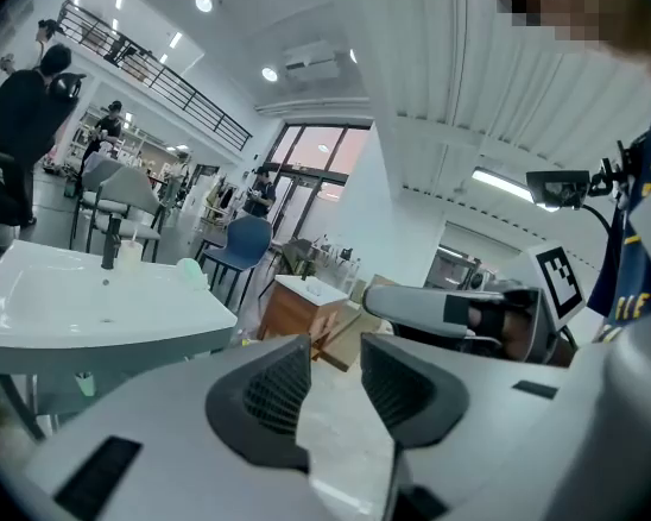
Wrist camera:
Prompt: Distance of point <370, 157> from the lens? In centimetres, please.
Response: 372.0 cm

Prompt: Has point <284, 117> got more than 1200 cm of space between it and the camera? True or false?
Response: False

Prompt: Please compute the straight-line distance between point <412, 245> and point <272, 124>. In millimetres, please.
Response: 6055 mm

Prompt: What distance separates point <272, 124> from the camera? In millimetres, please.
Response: 5205 mm

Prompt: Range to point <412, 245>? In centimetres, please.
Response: 327.5 cm

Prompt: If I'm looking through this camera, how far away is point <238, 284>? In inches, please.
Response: 78.9 in

